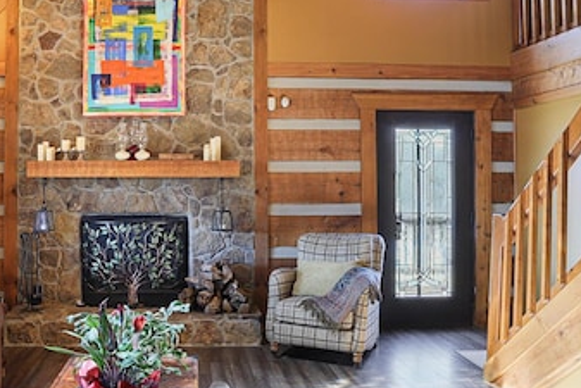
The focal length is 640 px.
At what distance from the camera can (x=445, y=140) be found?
21.2 ft

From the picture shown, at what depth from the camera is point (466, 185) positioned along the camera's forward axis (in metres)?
6.47

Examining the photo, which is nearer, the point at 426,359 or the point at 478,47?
the point at 426,359

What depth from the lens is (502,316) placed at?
4.45m

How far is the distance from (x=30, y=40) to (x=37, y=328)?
267 cm

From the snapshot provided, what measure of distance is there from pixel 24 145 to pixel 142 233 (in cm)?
140

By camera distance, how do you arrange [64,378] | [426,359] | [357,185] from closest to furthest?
[64,378] < [426,359] < [357,185]

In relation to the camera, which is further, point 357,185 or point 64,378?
point 357,185

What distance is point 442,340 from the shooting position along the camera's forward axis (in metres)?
5.88

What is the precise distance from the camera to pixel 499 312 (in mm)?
4511

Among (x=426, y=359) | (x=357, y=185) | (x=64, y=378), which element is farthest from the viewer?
(x=357, y=185)

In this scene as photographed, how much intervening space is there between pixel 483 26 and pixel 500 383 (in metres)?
3.50

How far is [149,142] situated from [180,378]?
127 inches

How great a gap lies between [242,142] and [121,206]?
4.24ft

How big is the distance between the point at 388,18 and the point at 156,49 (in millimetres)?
2248

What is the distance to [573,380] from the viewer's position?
380 cm

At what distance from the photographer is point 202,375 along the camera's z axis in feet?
14.9

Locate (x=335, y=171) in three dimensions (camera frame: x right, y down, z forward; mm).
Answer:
(406, -214, 6193)

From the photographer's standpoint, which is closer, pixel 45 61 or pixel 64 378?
pixel 64 378

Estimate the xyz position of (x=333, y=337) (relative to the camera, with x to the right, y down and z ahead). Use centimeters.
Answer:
(31, 110, 497)

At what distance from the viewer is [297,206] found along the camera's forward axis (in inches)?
242

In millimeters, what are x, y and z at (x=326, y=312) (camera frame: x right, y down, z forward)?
(259, 907, 4935)

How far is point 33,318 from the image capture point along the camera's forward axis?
17.0 ft
